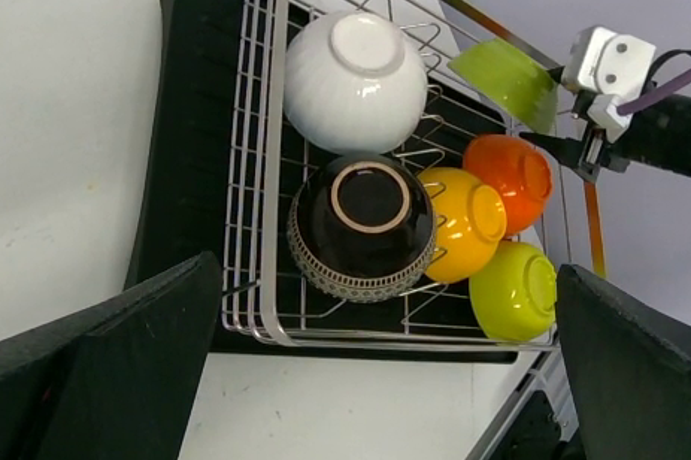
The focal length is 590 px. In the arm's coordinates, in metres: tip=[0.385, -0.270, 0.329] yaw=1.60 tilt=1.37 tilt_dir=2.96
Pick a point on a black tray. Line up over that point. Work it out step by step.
Black tray: pixel (188, 171)
Where the gripper would land: (33, 366)
Error right in the image ~ 0.056 m
Error up in the image ~ 0.137 m
Image right, in the arm's axes = (cos(yaw), sin(yaw)) = (cos(1.60), sin(1.60)) = (-0.029, 1.000)
Image up, in the arm's axes = (-sin(yaw), cos(yaw)) = (-1.000, -0.029)
Move = error right * image right + error up * image up = 0.056 * (-0.029, 1.000) + 0.137 * (-1.000, -0.029) = (-0.139, 0.052) m
Target = tip + move = (0.385, -0.270) + (-0.139, 0.052) = (0.246, -0.218) m
Distance to move = sqrt((-0.139)**2 + 0.052**2) = 0.148 m
Lined up already (within 0.02 m)? 0.148 >= 0.02, so no
